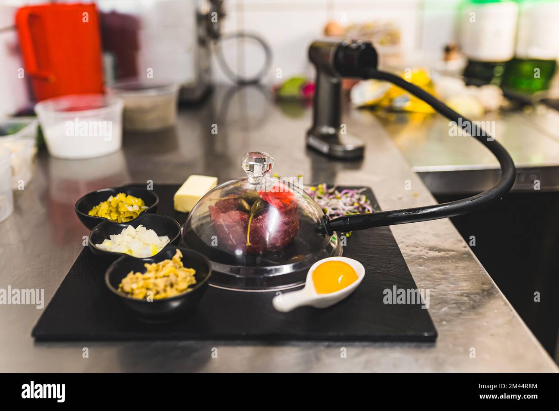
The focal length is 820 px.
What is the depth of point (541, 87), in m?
1.477
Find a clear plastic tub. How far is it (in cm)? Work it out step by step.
Position in the image: (81, 125)
Endpoints: (41, 125), (122, 125)
Span in pixels = 122 - 41 = 81 px
Real span ~ 11.5 cm
Depth = focal length * real span / span in pixels = 820 * 11.5 / 81 = 116.4 cm
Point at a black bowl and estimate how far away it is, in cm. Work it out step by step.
Position in the image: (163, 303)
Endpoints: (107, 286), (207, 281)
Span in pixels = sqrt((207 - 107)**2 + (286 - 281)**2) = 100 px
Real span ~ 8.7 cm
Depth = focal length * real span / span in pixels = 820 * 8.7 / 100 = 71.3 cm
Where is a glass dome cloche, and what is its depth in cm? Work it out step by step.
Position in the image: (259, 230)
Endpoints: (190, 212), (340, 251)
Span in pixels = sqrt((340 - 190)**2 + (251 - 212)**2) = 155 px
Real span ~ 15.3 cm
Depth = focal length * real span / span in pixels = 820 * 15.3 / 155 = 80.9 cm
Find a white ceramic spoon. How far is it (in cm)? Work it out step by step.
Position in the image: (312, 293)
Endpoints: (275, 308), (364, 269)
Span in pixels = sqrt((364 - 275)**2 + (308 - 269)**2) = 97 px
Real span ~ 8.7 cm
Depth = focal length * real span / span in pixels = 820 * 8.7 / 97 = 73.5 cm
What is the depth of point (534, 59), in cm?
144.7
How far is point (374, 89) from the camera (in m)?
1.450
